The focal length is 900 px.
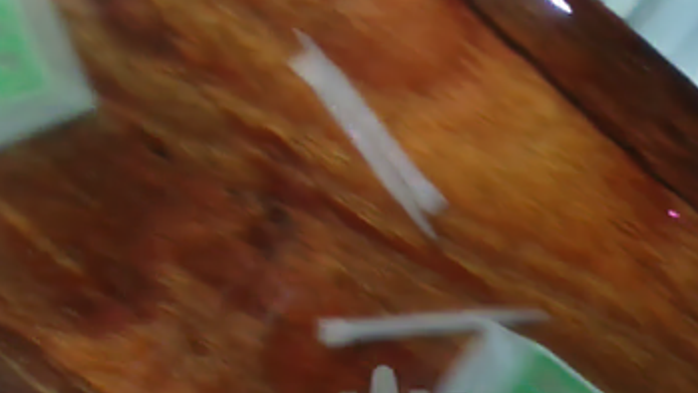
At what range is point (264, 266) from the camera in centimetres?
59.3

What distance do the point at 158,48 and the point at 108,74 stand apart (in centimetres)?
3.6

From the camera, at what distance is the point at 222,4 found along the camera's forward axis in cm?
59.4

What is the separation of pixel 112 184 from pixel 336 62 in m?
0.165

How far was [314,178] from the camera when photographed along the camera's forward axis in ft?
1.948

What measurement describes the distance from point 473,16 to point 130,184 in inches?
9.88

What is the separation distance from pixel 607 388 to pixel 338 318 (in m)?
0.185

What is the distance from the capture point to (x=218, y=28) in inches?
23.37

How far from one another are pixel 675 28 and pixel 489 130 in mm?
146

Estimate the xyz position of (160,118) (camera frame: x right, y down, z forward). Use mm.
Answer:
(-122, -51, 592)

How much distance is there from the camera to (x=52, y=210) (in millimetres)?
590

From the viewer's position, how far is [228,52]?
1.948ft

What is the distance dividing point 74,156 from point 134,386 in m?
0.152

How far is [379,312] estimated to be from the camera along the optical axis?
1.948 feet

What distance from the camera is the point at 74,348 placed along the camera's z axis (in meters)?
0.590

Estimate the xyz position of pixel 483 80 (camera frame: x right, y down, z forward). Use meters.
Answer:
(0.090, -0.078, 0.597)

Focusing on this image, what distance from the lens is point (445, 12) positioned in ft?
1.958

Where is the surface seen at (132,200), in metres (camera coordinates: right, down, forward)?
(-0.139, 0.002, 0.591)
